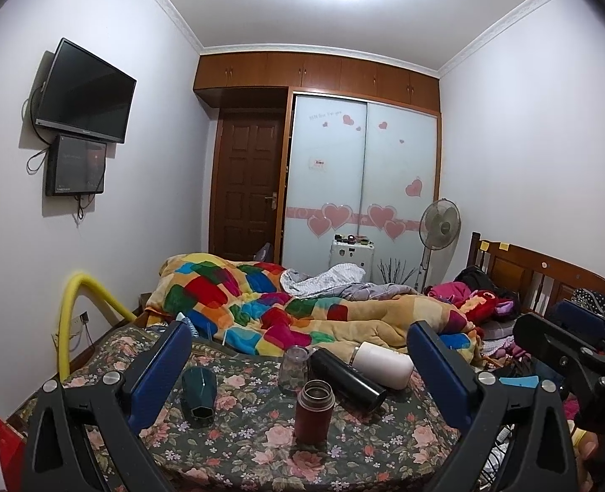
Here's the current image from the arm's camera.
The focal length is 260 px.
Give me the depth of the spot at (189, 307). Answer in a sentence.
The camera sees the spot at (189, 307) at a depth of 0.86 meters.

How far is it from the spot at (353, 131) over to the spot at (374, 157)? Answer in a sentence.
Between the spot at (353, 131) and the spot at (374, 157), the distance is 0.32 meters.

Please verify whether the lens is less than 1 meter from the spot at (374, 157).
No

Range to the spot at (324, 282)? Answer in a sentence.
The distance from the camera to the spot at (324, 282) comes out to 1.29 meters.

